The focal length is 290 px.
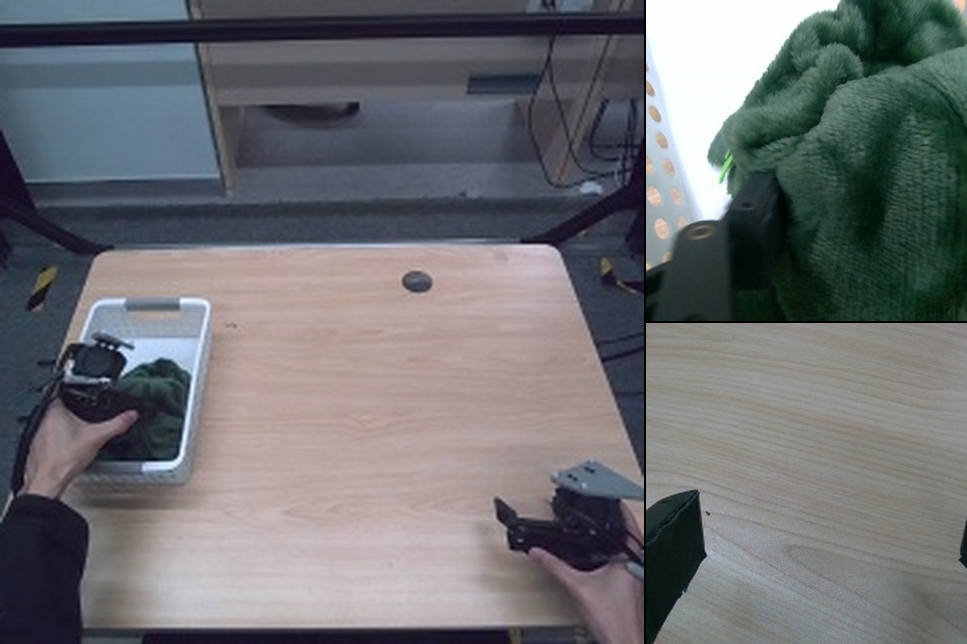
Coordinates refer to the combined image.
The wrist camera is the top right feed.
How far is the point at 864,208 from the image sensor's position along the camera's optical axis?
2.85 inches

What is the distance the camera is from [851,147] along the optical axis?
7.1 centimetres

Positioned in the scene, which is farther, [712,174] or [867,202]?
[712,174]

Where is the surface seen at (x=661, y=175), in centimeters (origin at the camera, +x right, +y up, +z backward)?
(-6.5, -0.7, -13.8)

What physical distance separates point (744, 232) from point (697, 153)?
10.2 centimetres

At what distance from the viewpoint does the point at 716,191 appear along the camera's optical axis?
0.513ft

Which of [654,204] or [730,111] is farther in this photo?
[730,111]

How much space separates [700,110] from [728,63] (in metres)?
0.03

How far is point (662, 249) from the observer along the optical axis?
4.81 inches

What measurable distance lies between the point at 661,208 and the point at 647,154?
0.02 meters

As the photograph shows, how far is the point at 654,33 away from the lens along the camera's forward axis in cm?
17.1

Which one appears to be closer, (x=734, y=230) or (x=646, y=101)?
(x=734, y=230)

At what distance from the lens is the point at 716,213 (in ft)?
0.51

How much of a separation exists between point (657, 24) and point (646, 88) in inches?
1.84

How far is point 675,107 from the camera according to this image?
16.5cm

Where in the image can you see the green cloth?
[887,121]

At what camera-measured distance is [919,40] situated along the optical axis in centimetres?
8.6

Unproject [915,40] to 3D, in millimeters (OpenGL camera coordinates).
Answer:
(34, 37, -86)
